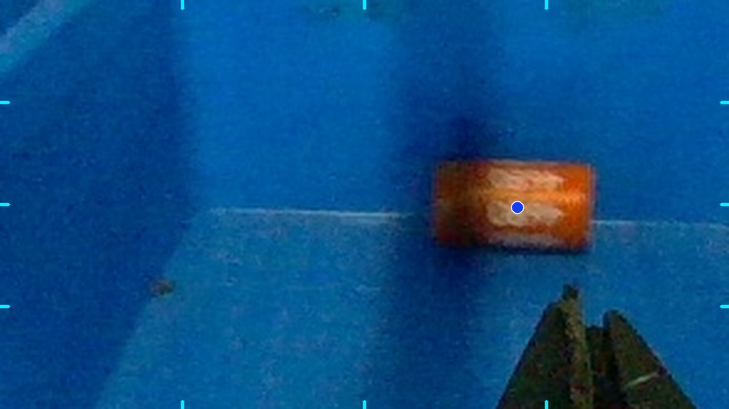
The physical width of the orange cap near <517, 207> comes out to 43mm.
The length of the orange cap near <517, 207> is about 78mm.
